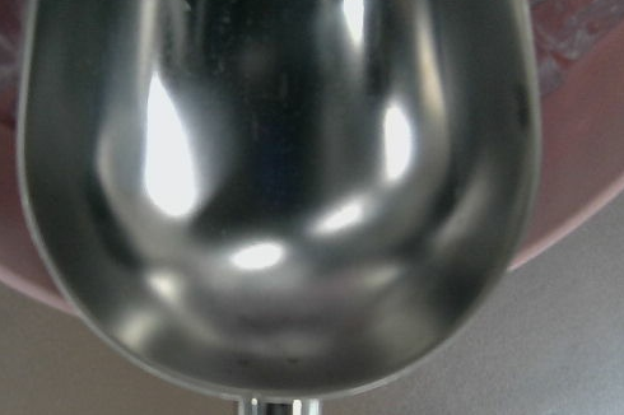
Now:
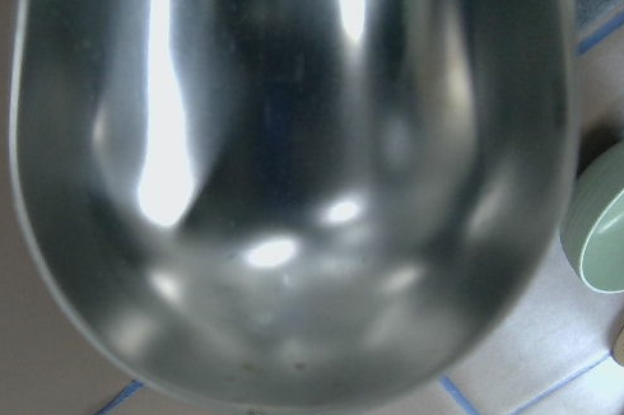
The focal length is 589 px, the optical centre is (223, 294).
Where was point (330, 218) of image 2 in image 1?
moved
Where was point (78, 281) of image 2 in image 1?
moved
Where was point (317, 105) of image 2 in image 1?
moved
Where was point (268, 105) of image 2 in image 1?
moved
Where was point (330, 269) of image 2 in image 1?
moved
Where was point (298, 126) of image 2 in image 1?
moved
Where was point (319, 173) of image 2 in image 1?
moved
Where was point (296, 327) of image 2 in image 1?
moved
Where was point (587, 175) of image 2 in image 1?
out of view
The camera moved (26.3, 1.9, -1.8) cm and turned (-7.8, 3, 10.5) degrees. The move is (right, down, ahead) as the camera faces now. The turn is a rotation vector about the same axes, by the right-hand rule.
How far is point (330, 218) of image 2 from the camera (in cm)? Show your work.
Match in image 1: it moved, so can't triangulate
Depth ≈ 12.6 cm
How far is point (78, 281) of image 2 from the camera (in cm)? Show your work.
Match in image 1: it moved, so can't triangulate
Depth ≈ 12.4 cm
